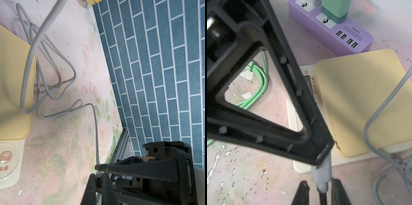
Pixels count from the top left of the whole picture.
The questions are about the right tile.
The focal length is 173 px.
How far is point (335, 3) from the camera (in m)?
0.266
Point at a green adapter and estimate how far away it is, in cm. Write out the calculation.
Location: (336, 1)
Endpoints: (321, 0), (350, 4)
Size in the image = √((350 - 321)² + (4 - 0)²) = 29 px
Real size ≈ 4.6 cm
Depth = focal length × real size / size in the image = 173 × 4.6 / 29 = 27.4 cm
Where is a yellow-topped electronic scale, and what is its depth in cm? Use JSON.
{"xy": [367, 99], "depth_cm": 21.9}
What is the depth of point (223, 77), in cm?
6.9
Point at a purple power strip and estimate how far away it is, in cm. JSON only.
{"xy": [333, 32], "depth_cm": 28.4}
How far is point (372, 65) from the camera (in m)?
0.238
